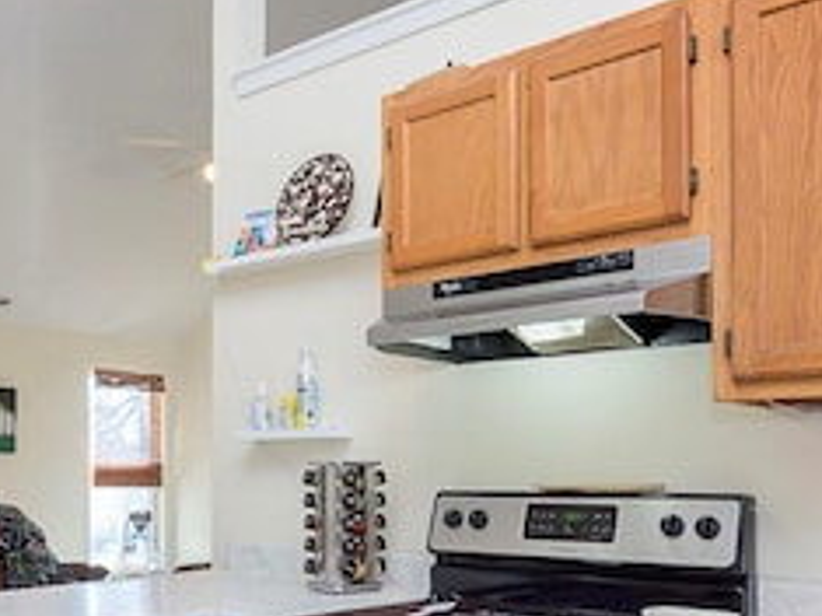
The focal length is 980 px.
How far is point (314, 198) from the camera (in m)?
2.793
